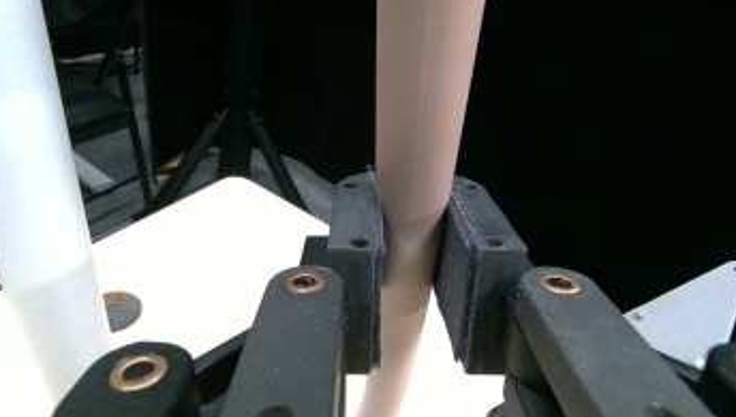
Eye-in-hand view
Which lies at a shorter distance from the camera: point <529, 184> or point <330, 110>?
Point <529, 184>.

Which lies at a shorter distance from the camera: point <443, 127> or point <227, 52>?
Point <443, 127>.

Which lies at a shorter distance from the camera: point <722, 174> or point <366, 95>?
Point <722, 174>.

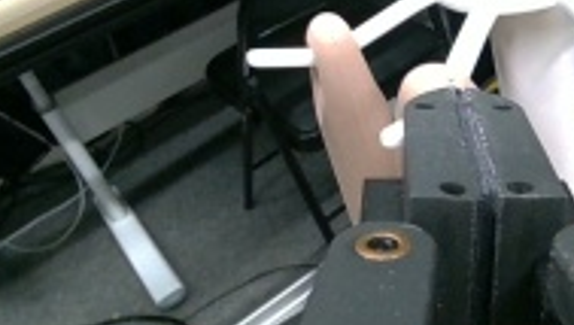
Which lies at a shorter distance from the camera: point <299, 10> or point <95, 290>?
Point <299, 10>.

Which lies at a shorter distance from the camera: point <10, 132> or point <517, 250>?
Point <517, 250>.

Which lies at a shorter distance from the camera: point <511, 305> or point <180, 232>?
Point <511, 305>.

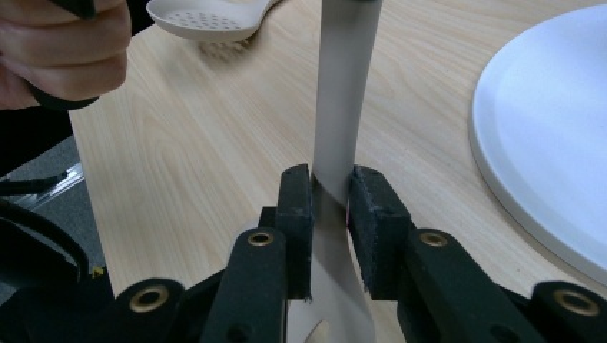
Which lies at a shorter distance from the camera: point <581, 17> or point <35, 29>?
Point <35, 29>.

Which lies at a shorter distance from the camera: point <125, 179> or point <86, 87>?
Point <86, 87>.

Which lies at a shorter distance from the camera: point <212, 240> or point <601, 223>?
Point <601, 223>.

